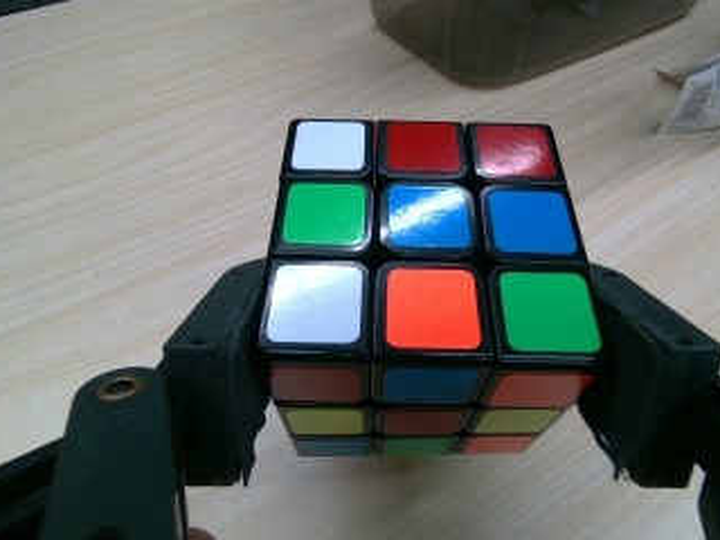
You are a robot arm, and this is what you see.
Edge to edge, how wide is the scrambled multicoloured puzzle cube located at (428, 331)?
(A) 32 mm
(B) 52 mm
(B) 52 mm
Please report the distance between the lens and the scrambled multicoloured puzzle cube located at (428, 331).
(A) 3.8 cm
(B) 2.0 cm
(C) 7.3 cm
(C) 7.3 cm
